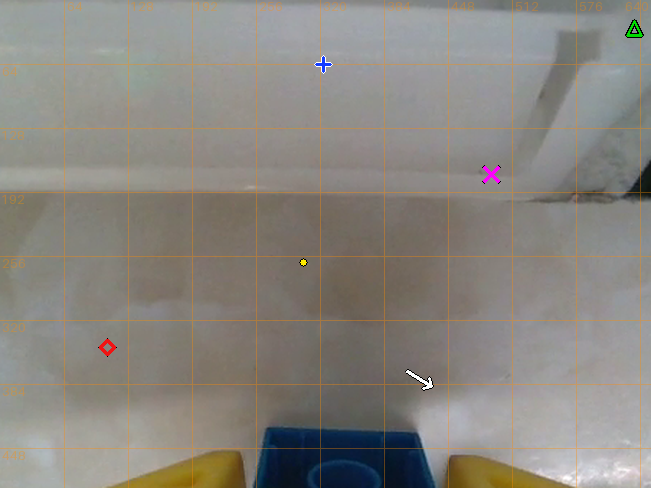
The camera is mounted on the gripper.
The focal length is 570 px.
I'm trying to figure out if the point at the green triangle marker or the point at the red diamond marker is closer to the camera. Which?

The point at the green triangle marker.

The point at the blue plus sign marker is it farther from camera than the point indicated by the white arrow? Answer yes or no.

No.

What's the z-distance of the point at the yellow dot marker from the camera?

111 millimeters.

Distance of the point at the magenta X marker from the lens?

72 millimeters.

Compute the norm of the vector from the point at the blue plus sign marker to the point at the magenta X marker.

25 millimeters.

